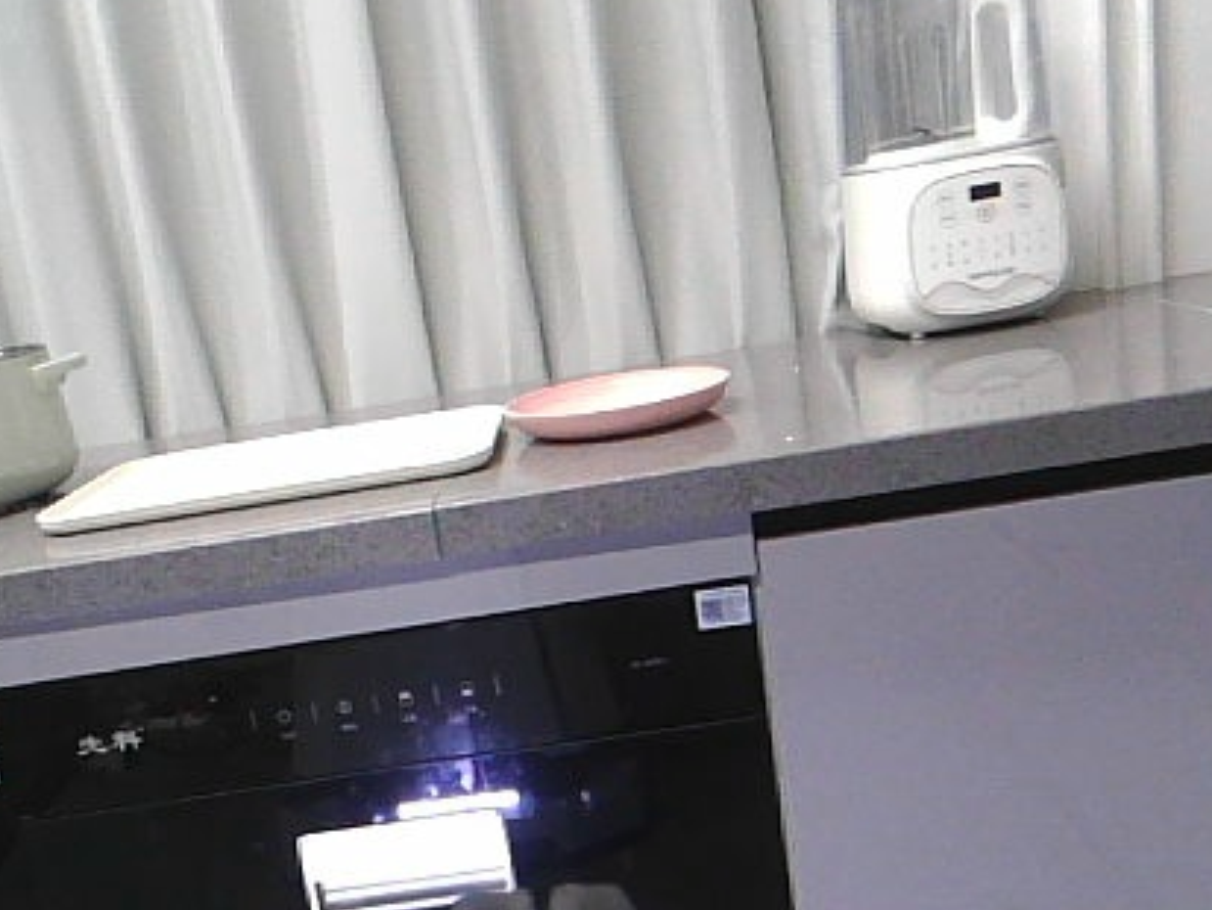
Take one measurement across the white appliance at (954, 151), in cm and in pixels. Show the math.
Actual size ≈ 22.7 cm
Endpoints: (847, 155), (1058, 149)
Size in the image = √((1058 - 847)² + (155 - 149)²) = 211 px
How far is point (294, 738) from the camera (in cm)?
110.9
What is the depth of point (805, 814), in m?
1.133
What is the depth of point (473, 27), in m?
1.540
